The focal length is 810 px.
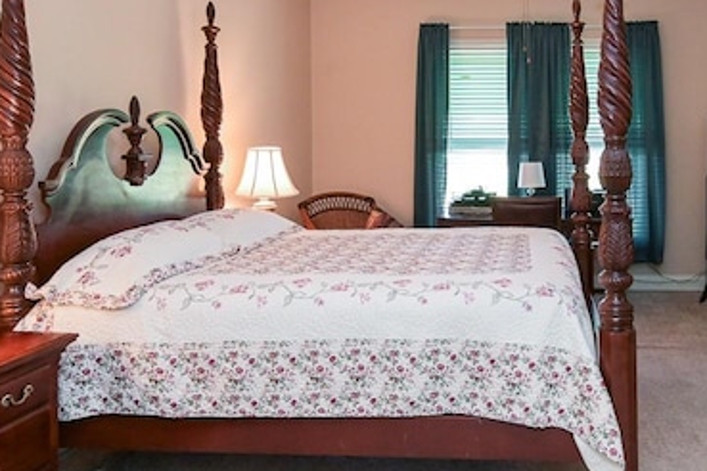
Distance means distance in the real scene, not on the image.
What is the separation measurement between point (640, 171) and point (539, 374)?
182 inches

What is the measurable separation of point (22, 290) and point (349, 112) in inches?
174

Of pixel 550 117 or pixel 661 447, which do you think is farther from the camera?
pixel 550 117

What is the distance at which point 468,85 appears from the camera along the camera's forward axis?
23.0 ft

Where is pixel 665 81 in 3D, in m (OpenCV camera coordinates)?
(2.67, -1.32, 6.76)

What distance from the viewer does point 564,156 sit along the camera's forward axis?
269 inches

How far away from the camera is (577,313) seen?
2.68 metres

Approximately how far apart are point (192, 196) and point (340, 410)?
2194mm

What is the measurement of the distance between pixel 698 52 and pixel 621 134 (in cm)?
472

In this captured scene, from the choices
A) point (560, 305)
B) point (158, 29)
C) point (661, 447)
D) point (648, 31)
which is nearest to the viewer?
point (560, 305)

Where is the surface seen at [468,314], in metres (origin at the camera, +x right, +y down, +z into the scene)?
(0.39, 0.27, 2.73)

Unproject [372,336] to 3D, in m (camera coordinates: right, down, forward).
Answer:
(0.07, 0.35, 2.80)

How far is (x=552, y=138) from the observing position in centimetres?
678

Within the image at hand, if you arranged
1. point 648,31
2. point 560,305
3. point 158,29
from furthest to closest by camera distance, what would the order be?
point 648,31, point 158,29, point 560,305

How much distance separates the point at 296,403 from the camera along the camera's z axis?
2867 mm

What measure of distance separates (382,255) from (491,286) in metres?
0.93

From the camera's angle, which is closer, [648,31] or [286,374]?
[286,374]

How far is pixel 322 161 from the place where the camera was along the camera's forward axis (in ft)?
23.8

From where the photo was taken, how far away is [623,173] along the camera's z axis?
264 cm

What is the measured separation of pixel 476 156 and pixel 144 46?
11.3 feet

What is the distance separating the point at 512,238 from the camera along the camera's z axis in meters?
4.10

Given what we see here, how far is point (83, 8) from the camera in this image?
385 cm

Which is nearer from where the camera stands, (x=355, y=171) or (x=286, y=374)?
(x=286, y=374)
